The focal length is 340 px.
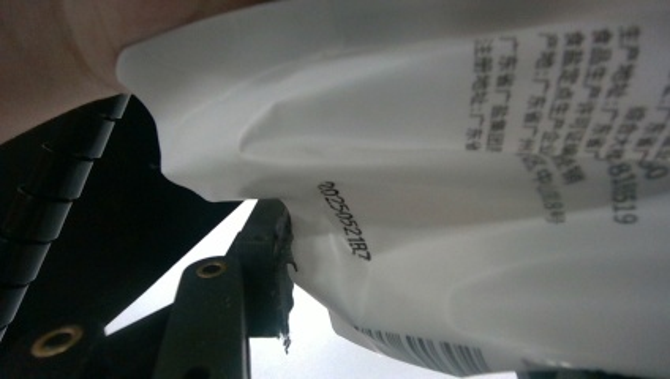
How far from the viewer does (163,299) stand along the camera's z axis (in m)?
0.376

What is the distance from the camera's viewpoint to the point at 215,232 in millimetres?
472
